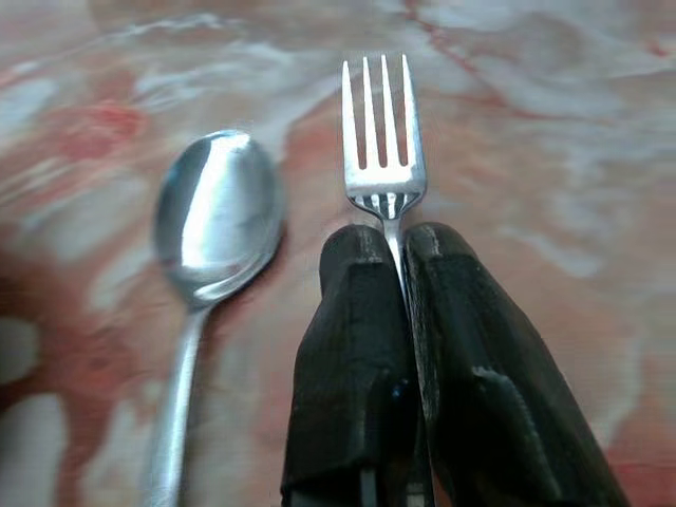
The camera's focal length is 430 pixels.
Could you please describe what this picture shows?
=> Two black gripper fingers are on either side of the handle of a silver fork, with a metal spoon lying to the left on a marbled reddish and white surface.
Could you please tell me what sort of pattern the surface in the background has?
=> It has a marbled pattern of swirling reddish, white and grey patches.
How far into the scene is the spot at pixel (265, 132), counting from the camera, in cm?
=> 17.4
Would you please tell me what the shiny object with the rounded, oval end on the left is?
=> It is a metal spoon.
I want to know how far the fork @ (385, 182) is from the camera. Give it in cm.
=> 13.3
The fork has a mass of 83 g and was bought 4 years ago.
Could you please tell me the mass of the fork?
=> The fork has a mass of 83 g.
